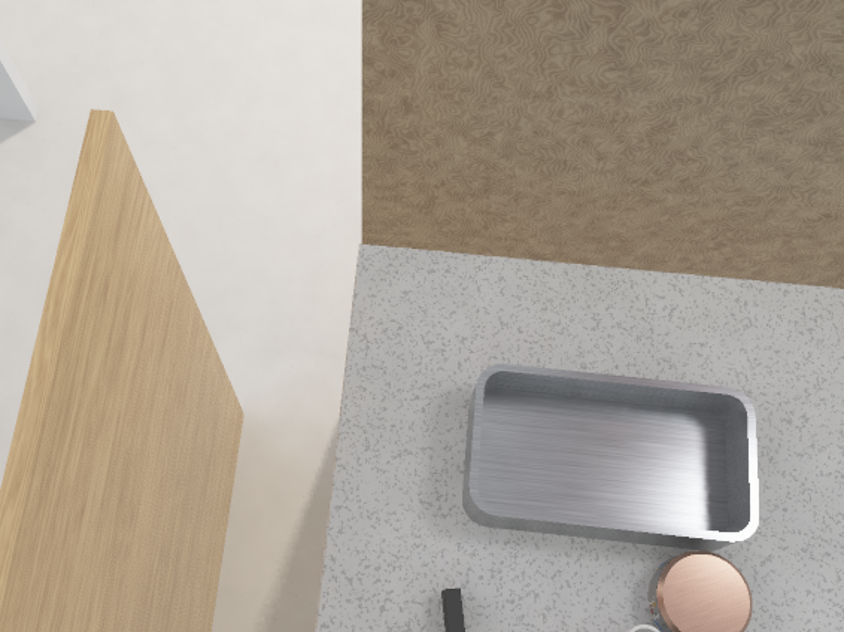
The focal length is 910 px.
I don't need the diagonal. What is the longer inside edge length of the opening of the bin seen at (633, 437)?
Roughly 24 centimetres.
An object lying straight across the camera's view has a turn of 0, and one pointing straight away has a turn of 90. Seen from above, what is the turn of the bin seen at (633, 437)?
Roughly 5 degrees.
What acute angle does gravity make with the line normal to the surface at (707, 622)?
Roughly 0 degrees.
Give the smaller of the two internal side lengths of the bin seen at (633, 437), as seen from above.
Roughly 13 centimetres.
